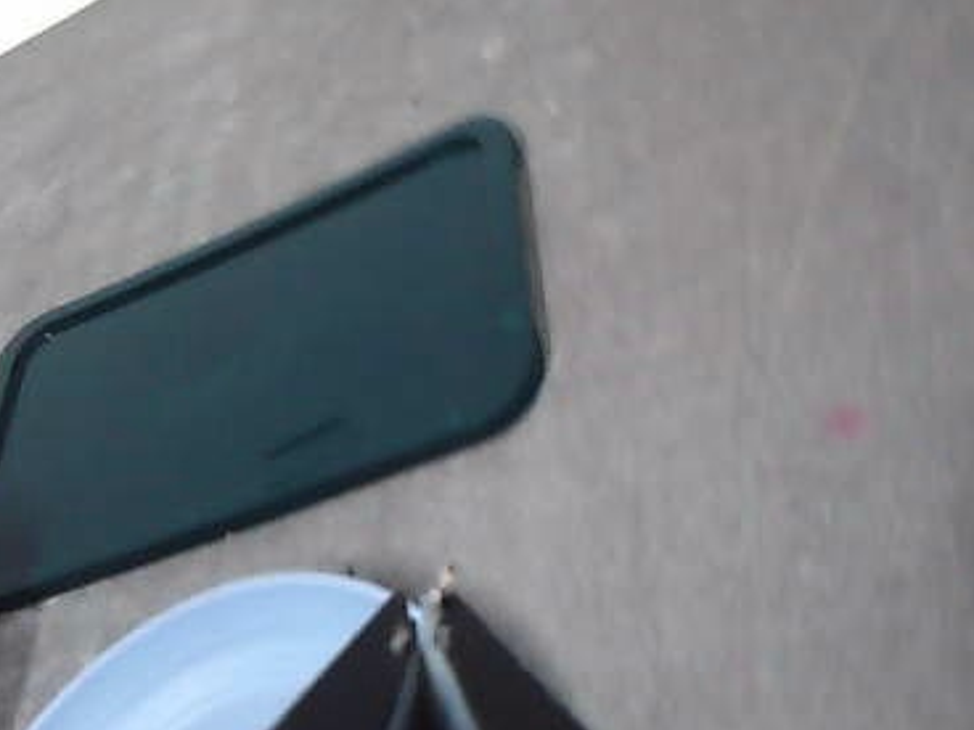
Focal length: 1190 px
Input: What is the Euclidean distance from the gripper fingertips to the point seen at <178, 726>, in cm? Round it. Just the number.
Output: 29
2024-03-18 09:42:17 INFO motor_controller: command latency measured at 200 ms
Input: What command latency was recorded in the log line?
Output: The recorded command latency was 200 ms.
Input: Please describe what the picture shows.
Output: The picture shows a slightly blurry view of a grey surface with a dark, flat, rounded rectangular object, part of a light blue round dish, and dark gripper fingers at the bottom edge.
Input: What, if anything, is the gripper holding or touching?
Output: It is unclear from this view.
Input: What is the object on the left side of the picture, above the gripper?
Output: It is a dark green, flat, rectangular tray-like object with rounded corners and a raised rim.
